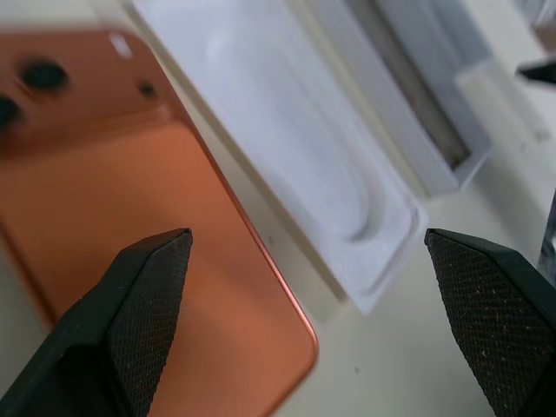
nearer of pixel x=499, y=127 and pixel x=405, y=125: Pixel x=405, y=125.
estimated 3D distance, pixel x=262, y=188 to pixel x=246, y=242: 3.6 cm.
proximity winner pixel x=123, y=59 vs pixel x=262, y=188: Pixel x=123, y=59.
closest between pixel x=292, y=382 and pixel x=269, y=137: Pixel x=292, y=382.
pixel x=405, y=125 distance from pixel x=123, y=59: 19.3 cm.
